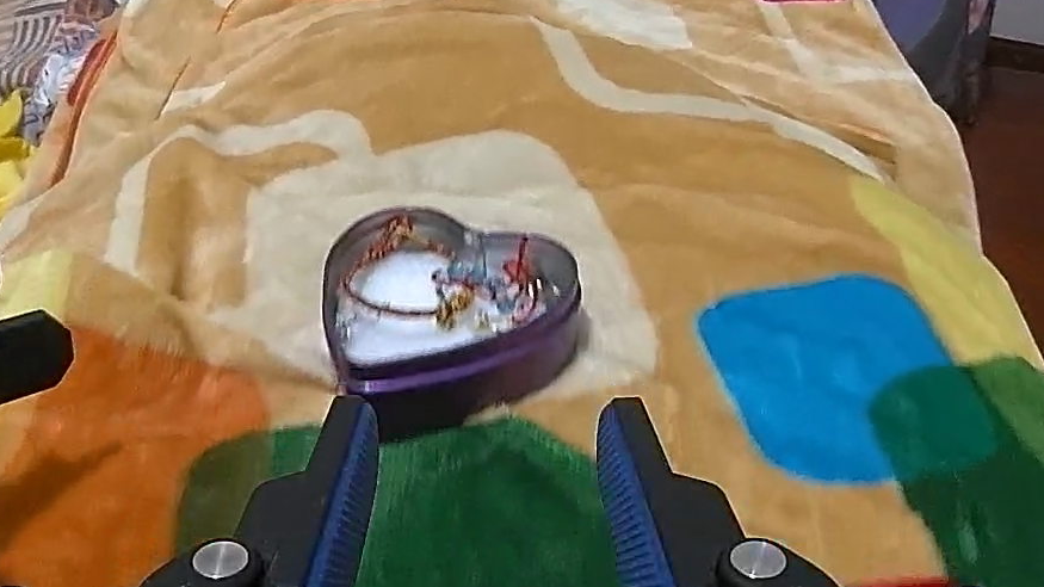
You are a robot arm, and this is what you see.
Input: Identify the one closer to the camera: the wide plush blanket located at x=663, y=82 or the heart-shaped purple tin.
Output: heart-shaped purple tin
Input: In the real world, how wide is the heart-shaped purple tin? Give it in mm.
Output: 92
